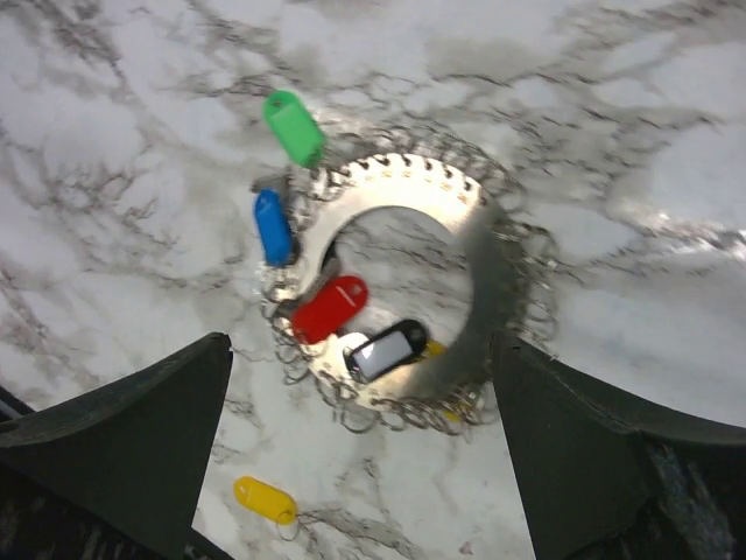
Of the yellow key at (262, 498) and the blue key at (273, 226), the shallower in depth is the blue key.
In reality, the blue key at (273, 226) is 1.8 centimeters wide.
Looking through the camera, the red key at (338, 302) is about 25.5 centimeters away.
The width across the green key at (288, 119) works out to 2.2 centimeters.
